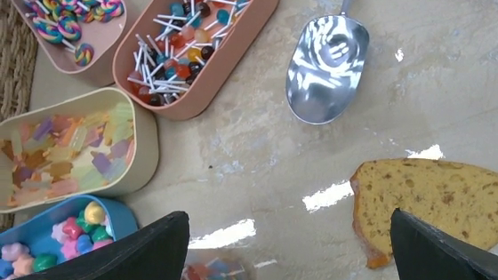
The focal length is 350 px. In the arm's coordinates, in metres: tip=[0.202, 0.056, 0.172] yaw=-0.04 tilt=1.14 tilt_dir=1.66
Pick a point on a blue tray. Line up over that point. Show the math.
Blue tray: at (34, 232)
Going straight down, the gripper lands at: (341, 242)
Offset right in the picture ≈ -0.316 m
Offset up in the picture ≈ 0.012 m
Picture right, in the arm's axes = (cos(yaw), sin(yaw)) = (cos(-0.04), sin(-0.04)) = (0.999, -0.040)
Picture up, in the arm's axes = (-sin(yaw), cos(yaw)) = (0.040, 0.999)
Move = offset right · picture right + offset up · picture up = -0.316 · (0.999, -0.040) + 0.012 · (0.040, 0.999) = (-0.315, 0.025) m
Target = tip + move = (0.202, 0.056) + (-0.315, 0.025) = (-0.113, 0.081) m
Length of the move = √((-0.315)² + 0.025²) = 0.316 m
Lined up to begin with (within 0.02 m)? 0.316 ≥ 0.02, so no
